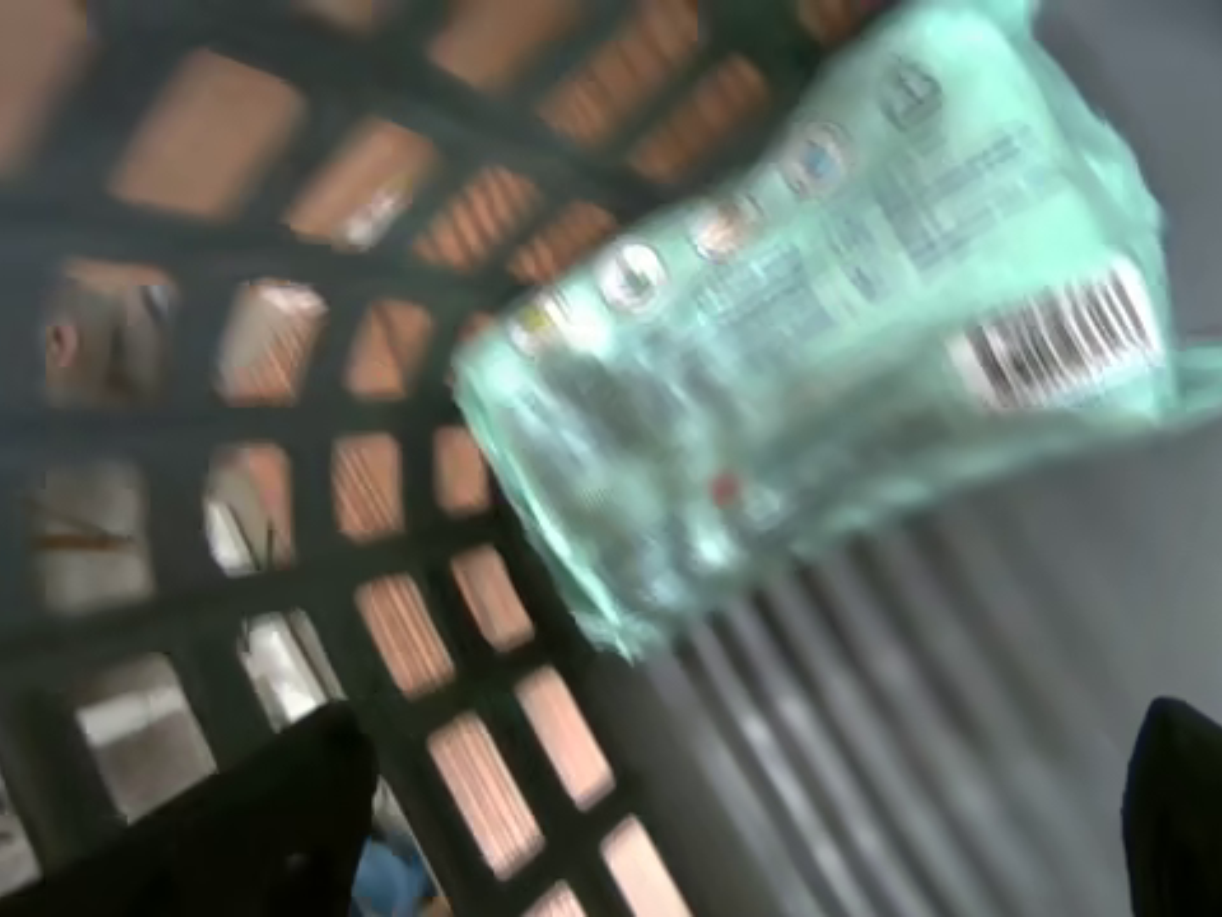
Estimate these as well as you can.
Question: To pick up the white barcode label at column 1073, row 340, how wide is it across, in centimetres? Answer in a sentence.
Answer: Width-wise, the white barcode label at column 1073, row 340 comes in at 1.6 cm.

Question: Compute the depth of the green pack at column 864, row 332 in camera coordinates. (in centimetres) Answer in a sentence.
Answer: The estimated depth of the green pack at column 864, row 332 from the camera is 13.3 cm.

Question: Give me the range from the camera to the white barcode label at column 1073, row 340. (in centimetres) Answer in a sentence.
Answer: The distance from the camera to the white barcode label at column 1073, row 340 is 12.3 cm.

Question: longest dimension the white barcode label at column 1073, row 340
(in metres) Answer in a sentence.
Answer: The physical length of the white barcode label at column 1073, row 340 comes to roughly 0.028 m.

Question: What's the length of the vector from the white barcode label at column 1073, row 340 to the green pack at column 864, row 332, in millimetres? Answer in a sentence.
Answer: The direct distance between the white barcode label at column 1073, row 340 and the green pack at column 864, row 332 works out to 31 mm.

